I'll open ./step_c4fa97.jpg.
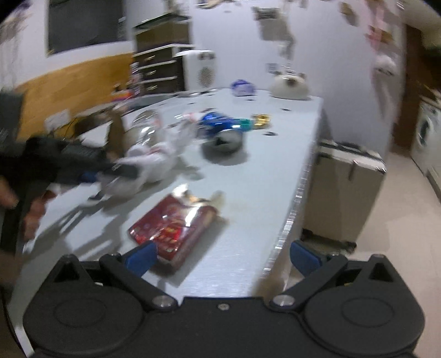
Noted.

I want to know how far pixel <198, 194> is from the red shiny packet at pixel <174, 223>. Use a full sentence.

The distance separating pixel <198, 194> and the red shiny packet at pixel <174, 223> is roughly 9.6 cm.

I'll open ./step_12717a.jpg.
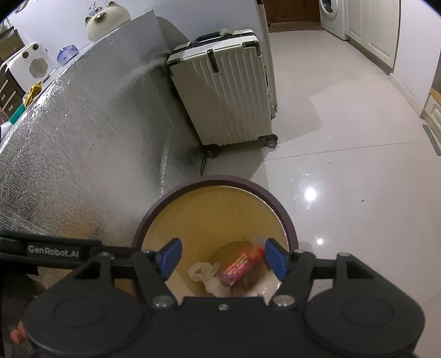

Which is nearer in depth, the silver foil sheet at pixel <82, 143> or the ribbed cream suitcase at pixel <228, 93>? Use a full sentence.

In the comparison between the silver foil sheet at pixel <82, 143> and the ribbed cream suitcase at pixel <228, 93>, the closer to the camera is the silver foil sheet.

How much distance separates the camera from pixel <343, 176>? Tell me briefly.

The camera is separated from pixel <343, 176> by 79.2 cm.

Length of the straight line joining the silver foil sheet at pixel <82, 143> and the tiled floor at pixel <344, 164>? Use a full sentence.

In the real scene, the silver foil sheet at pixel <82, 143> and the tiled floor at pixel <344, 164> are separated by 95.9 cm, point to point.

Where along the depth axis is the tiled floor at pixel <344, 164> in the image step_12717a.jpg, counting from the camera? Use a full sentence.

Relative to the camera, the tiled floor at pixel <344, 164> in the image step_12717a.jpg sits at a depth of 81.8 cm.

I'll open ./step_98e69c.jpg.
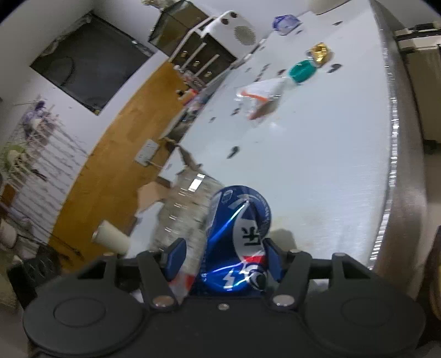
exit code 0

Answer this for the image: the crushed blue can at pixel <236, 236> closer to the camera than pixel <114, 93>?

yep

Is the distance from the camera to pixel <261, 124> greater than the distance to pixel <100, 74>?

nope

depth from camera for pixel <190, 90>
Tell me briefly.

Pixel <190, 90> sits 121.6 cm from the camera.

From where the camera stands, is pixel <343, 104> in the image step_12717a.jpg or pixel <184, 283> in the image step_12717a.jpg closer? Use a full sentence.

For pixel <343, 104> in the image step_12717a.jpg versus pixel <184, 283> in the image step_12717a.jpg, closer to the camera is pixel <184, 283> in the image step_12717a.jpg.

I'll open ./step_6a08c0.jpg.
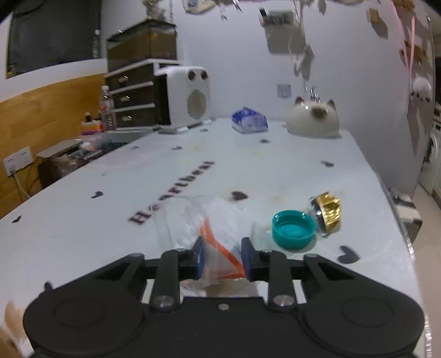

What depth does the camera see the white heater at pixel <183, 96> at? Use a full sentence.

In this image, the depth of the white heater at pixel <183, 96> is roughly 64.5 cm.

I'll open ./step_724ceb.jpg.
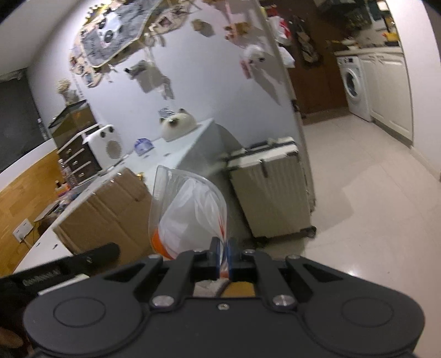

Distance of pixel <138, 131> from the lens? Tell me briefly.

In camera coordinates, pixel <138, 131> has a depth of 117.6 cm.

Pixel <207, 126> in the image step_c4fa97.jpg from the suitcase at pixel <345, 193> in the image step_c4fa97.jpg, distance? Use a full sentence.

Between pixel <207, 126> in the image step_c4fa97.jpg and the suitcase at pixel <345, 193> in the image step_c4fa97.jpg, the distance is 80.0 cm.

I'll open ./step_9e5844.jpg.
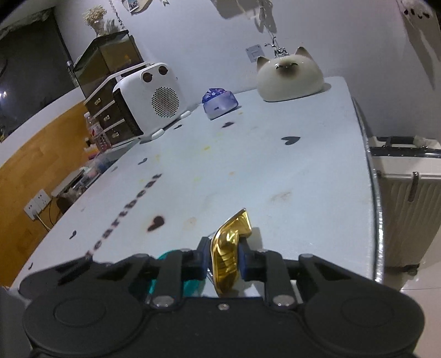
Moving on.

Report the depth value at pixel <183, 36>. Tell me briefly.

The distance from the camera to pixel <183, 36> is 64.9 cm.

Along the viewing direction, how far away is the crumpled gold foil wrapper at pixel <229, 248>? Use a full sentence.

The camera's distance to the crumpled gold foil wrapper at pixel <229, 248> comes out to 13.3 cm.

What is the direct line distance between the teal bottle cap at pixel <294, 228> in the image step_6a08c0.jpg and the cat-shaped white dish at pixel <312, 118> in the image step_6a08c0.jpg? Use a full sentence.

The actual distance between the teal bottle cap at pixel <294, 228> in the image step_6a08c0.jpg and the cat-shaped white dish at pixel <312, 118> in the image step_6a08c0.jpg is close to 44.2 cm.

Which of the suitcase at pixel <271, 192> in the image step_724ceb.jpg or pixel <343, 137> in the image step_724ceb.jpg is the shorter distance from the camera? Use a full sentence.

Of pixel <343, 137> in the image step_724ceb.jpg and the suitcase at pixel <271, 192> in the image step_724ceb.jpg, the one nearer the lens is the suitcase at pixel <271, 192> in the image step_724ceb.jpg.

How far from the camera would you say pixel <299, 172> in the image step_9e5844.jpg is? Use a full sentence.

From where the picture was taken, pixel <299, 172> in the image step_9e5844.jpg is about 22.5 cm away.

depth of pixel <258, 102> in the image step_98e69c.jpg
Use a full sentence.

As far as I can tell, pixel <258, 102> in the image step_98e69c.jpg is 33.1 cm from the camera.

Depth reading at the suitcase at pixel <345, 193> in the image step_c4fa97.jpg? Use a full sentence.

The z-distance from the camera to the suitcase at pixel <345, 193> in the image step_c4fa97.jpg is 83.0 cm.

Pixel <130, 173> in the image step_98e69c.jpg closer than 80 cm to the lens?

nope

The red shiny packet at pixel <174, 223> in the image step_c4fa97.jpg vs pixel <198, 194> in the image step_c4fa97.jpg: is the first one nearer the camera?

yep

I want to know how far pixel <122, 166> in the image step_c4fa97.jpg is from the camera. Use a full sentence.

The distance between the lens and pixel <122, 166> in the image step_c4fa97.jpg is 19.1 cm.

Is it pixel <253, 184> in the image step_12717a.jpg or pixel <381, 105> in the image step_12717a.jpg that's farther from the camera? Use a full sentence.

Comparing how far pixel <253, 184> in the image step_12717a.jpg and pixel <381, 105> in the image step_12717a.jpg are from the camera, the farther is pixel <381, 105> in the image step_12717a.jpg.

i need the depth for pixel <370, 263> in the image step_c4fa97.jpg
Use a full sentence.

Pixel <370, 263> in the image step_c4fa97.jpg is at a depth of 6.6 cm.

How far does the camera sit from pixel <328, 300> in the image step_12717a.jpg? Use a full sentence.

The estimated depth of pixel <328, 300> in the image step_12717a.jpg from the camera is 4.9 cm.

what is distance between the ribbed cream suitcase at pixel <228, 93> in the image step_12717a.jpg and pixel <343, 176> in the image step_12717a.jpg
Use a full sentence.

The segment joining the ribbed cream suitcase at pixel <228, 93> in the image step_12717a.jpg and pixel <343, 176> in the image step_12717a.jpg has a length of 59.9 cm.

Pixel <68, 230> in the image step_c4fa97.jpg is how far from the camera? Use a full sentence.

Pixel <68, 230> in the image step_c4fa97.jpg lies at roughly 20.4 cm from the camera.

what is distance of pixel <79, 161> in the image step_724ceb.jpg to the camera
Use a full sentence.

In camera coordinates, pixel <79, 161> in the image step_724ceb.jpg has a depth of 107.9 cm.

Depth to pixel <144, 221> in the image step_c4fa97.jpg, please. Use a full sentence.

Relative to the camera, pixel <144, 221> in the image step_c4fa97.jpg sits at a depth of 17.0 cm.

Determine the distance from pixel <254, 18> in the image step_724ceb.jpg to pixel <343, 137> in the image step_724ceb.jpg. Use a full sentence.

The segment joining pixel <254, 18> in the image step_724ceb.jpg and pixel <343, 137> in the image step_724ceb.jpg has a length of 164.5 cm.

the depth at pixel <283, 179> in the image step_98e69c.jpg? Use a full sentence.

Pixel <283, 179> in the image step_98e69c.jpg appears at a camera distance of 21.3 cm.

